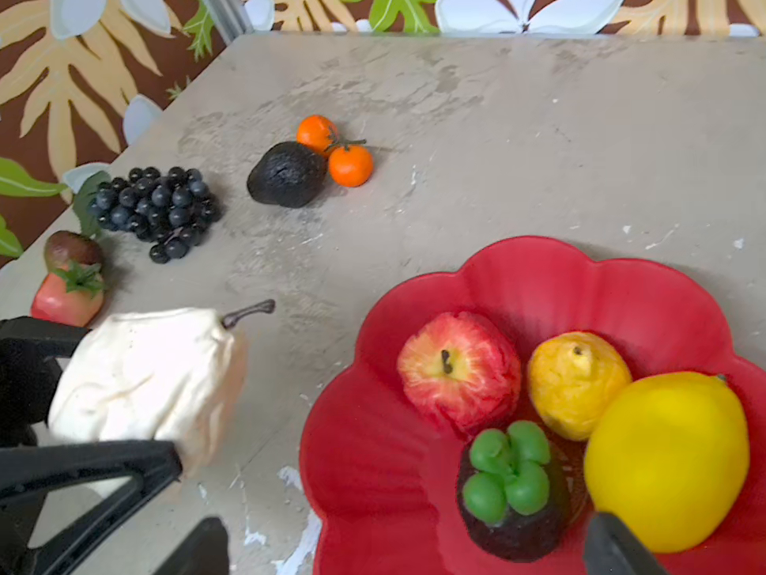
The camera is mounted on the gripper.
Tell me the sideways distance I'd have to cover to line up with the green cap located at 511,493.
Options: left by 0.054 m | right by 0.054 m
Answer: right by 0.054 m
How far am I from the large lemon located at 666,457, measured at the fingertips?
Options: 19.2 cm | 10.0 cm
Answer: 19.2 cm
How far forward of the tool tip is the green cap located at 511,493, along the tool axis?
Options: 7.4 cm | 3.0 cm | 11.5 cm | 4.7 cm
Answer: 11.5 cm
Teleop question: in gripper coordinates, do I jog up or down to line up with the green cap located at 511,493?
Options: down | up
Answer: down
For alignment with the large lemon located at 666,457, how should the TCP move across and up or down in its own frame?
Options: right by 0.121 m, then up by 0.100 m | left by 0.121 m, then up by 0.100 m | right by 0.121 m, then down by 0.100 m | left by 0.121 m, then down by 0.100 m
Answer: right by 0.121 m, then down by 0.100 m
